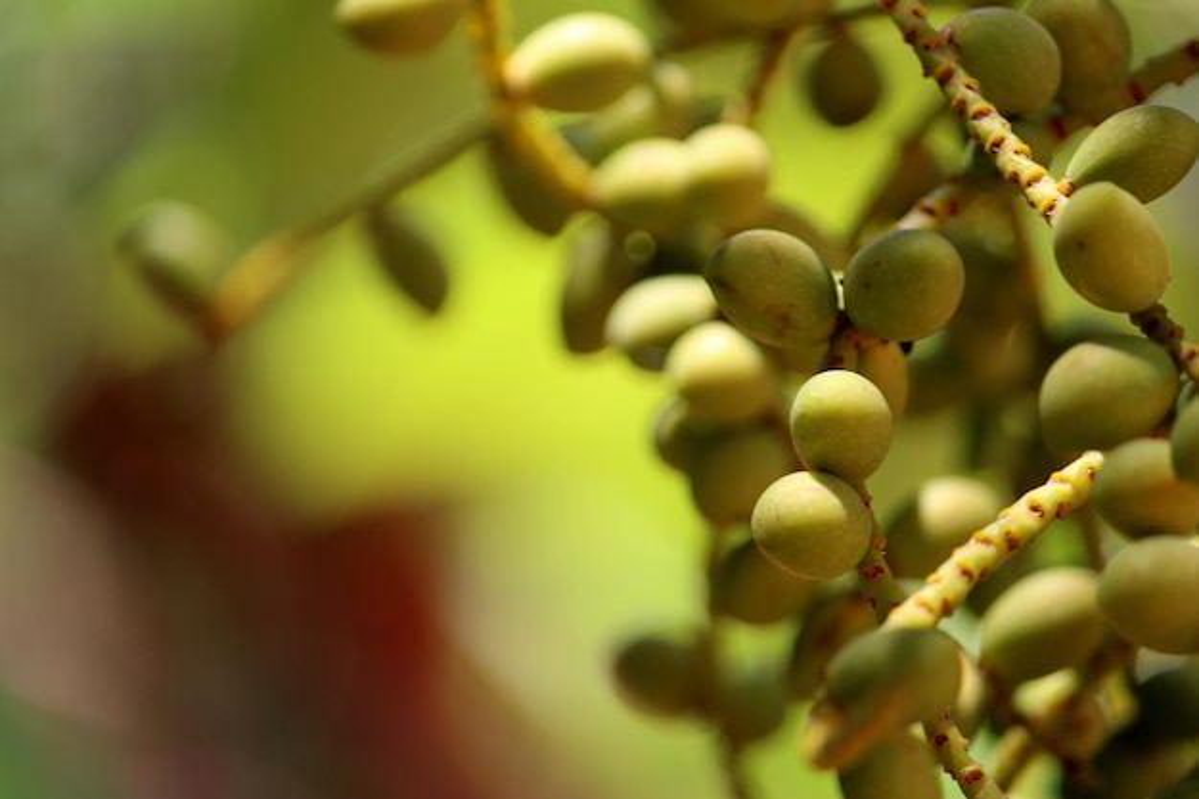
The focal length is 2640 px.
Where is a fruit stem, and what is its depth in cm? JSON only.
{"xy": [998, 543], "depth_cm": 28.7}
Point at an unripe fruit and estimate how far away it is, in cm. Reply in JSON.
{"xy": [579, 62], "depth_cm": 36.8}
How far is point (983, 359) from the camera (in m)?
0.367
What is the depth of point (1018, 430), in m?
0.377
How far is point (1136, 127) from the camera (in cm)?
29.9
